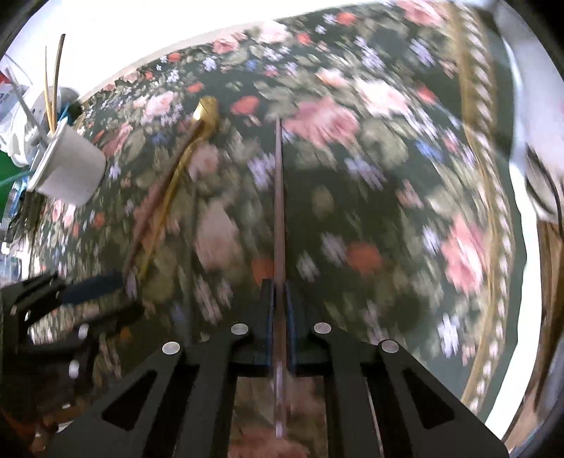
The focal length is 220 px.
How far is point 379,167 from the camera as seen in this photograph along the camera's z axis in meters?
0.141

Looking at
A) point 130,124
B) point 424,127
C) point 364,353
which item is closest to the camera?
point 364,353

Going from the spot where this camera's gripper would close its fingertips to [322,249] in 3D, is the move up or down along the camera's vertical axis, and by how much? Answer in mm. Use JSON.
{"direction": "up", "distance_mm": 27}

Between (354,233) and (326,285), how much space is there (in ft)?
0.120

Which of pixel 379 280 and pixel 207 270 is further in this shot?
pixel 207 270

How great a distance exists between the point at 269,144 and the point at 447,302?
181 mm

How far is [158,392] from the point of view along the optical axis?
0.149 feet

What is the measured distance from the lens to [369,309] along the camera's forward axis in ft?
0.392

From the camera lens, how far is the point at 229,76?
0.203m

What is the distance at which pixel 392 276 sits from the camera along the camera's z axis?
12.3 centimetres

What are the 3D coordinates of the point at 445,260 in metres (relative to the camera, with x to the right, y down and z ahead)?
(0.121, 0.020, 0.120)

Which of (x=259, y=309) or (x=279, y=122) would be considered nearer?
(x=259, y=309)

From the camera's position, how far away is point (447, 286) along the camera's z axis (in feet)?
0.378

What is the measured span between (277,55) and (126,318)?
0.992 ft

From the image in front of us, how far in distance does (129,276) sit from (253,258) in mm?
122

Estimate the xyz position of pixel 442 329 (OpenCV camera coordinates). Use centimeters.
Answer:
(11.7, 6.8, 10.8)

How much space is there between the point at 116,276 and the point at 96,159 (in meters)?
0.170

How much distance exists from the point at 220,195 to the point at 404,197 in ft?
0.441

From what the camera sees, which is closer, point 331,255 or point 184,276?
point 331,255

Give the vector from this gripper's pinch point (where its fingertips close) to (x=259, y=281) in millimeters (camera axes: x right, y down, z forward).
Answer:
(-11, -6, 5)

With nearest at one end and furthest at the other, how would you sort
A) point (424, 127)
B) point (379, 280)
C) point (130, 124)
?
point (379, 280), point (424, 127), point (130, 124)

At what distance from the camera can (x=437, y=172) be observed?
134 millimetres

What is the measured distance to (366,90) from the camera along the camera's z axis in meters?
0.167

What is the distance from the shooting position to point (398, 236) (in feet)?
0.419

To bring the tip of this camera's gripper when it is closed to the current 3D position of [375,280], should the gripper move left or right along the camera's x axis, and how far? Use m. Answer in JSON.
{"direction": "right", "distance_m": 0.061}

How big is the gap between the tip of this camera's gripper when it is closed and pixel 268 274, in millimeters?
13

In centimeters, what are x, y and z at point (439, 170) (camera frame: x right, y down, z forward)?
(13.3, -5.1, 13.4)
